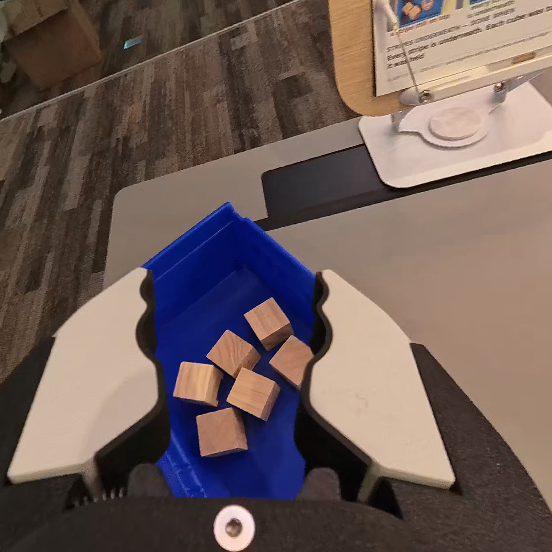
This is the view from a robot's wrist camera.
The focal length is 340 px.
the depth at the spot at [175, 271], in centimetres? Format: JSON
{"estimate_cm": 39.3}
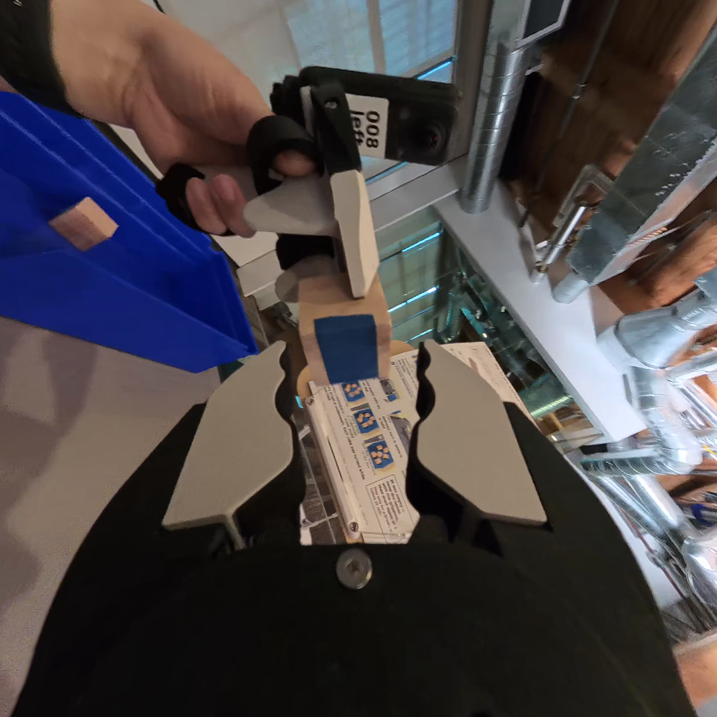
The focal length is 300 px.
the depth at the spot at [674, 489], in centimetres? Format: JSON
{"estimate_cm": 288.8}
